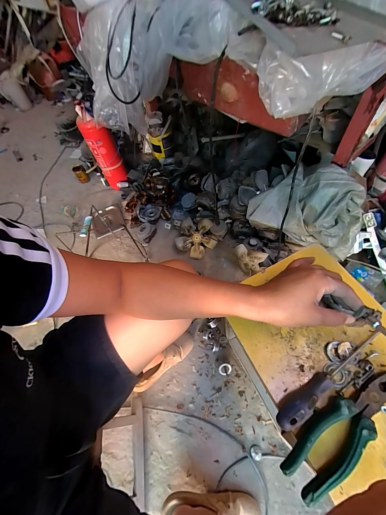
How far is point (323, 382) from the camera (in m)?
0.307
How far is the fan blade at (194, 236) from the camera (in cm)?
95.8
